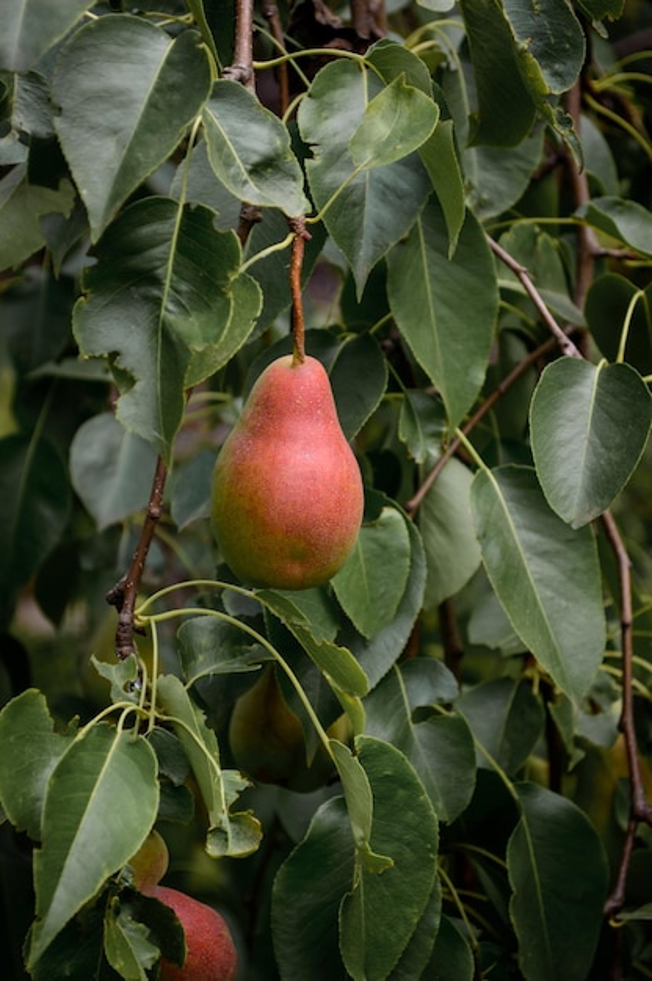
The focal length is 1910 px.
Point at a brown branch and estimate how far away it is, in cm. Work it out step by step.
Location: (137, 568)
Opposite edges: (118, 657), (162, 458)
Size in pixels = √((162 − 118)² + (657 − 458)²) = 204 px
Real size ≈ 7.6 cm
Distance = focal length × real size ÷ size in pixels = 1910 × 7.6 ÷ 204 = 71.2 cm
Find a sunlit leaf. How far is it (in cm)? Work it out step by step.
Location: (91, 823)
Opposite edges: (32, 964), (126, 732)
Size in pixels = √((126 − 32)² + (964 − 732)²) = 250 px
Real size ≈ 8.5 cm
Distance = focal length × real size ÷ size in pixels = 1910 × 8.5 ÷ 250 = 64.9 cm
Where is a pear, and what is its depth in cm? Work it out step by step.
Location: (287, 481)
Opposite edges: (282, 588), (293, 358)
Size in pixels = √((293 − 282)² + (588 − 358)²) = 230 px
Real size ≈ 8.6 cm
Distance = focal length × real size ÷ size in pixels = 1910 × 8.6 ÷ 230 = 71.4 cm
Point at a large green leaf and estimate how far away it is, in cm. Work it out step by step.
Location: (162, 311)
Opposite edges: (146, 439), (174, 201)
Size in pixels = √((174 − 146)² + (439 − 201)²) = 240 px
Real size ≈ 8.7 cm
Distance = focal length × real size ÷ size in pixels = 1910 × 8.7 ÷ 240 = 69.2 cm
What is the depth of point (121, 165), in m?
0.657
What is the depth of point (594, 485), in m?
0.797
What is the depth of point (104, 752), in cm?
67.0
